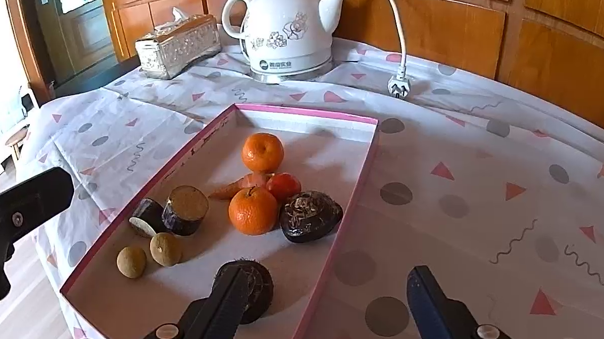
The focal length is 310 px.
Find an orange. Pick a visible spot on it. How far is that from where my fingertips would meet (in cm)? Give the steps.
Where the fingertips would meet: pixel (329, 272), depth ≈ 12.9 cm
Orange: pixel (253, 207), depth ≈ 22.9 cm
Forward = object depth - fingertip depth = 22.9 - 12.9 = 10.0 cm
Right of the fingertips ≈ -5.7 cm
Down from the fingertips ≈ -2.1 cm
Total distance = √(forward² + right² + down²) = √(10.0² + (-5.7)² + (-2.1)²) = 11.7 cm
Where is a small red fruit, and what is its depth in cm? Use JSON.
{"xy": [284, 184], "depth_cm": 26.1}
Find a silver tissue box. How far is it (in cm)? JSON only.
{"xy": [166, 50], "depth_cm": 53.3}
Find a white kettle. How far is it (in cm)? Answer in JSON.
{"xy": [287, 27], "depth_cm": 42.6}
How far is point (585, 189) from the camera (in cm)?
27.9
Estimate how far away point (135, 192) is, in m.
0.299
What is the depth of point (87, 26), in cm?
267.9
